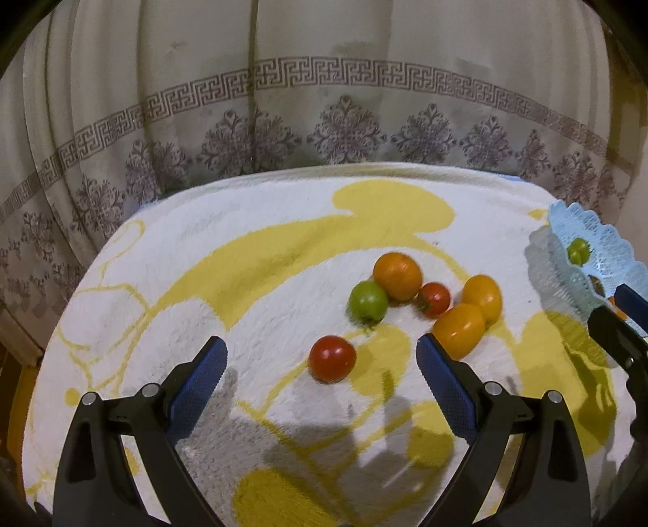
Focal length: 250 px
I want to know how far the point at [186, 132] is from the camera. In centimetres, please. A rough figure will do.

33 centimetres

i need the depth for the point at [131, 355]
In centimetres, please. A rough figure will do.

15 centimetres

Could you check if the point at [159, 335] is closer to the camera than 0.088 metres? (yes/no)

No

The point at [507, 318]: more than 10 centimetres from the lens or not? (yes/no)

Yes

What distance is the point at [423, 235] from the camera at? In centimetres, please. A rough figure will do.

24 centimetres

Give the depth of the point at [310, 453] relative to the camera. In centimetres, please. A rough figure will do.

11 centimetres

